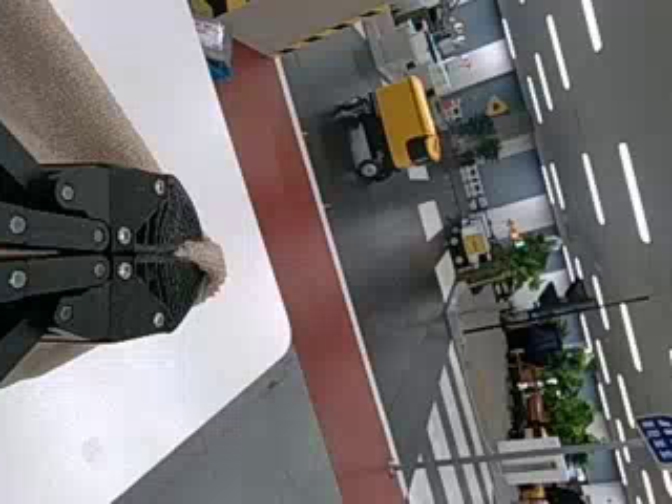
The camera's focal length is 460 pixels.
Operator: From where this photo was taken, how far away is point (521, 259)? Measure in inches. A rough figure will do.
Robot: Around 339 in.
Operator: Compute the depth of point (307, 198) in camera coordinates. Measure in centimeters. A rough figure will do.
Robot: Approximately 295 cm.
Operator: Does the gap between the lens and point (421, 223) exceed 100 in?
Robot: yes
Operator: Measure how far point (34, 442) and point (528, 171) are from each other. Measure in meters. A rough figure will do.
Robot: Around 13.70 m, point to point.
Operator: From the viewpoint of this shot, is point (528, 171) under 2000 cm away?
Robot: yes
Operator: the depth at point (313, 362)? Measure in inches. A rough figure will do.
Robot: 97 in or so.
